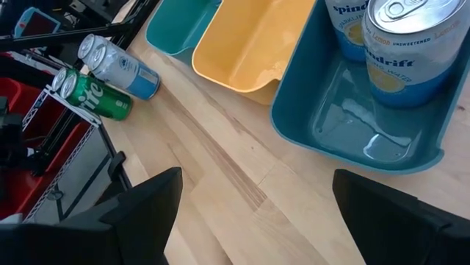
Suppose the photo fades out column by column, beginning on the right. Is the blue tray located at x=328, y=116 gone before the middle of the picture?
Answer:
Yes.
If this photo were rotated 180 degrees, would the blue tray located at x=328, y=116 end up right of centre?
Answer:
No.
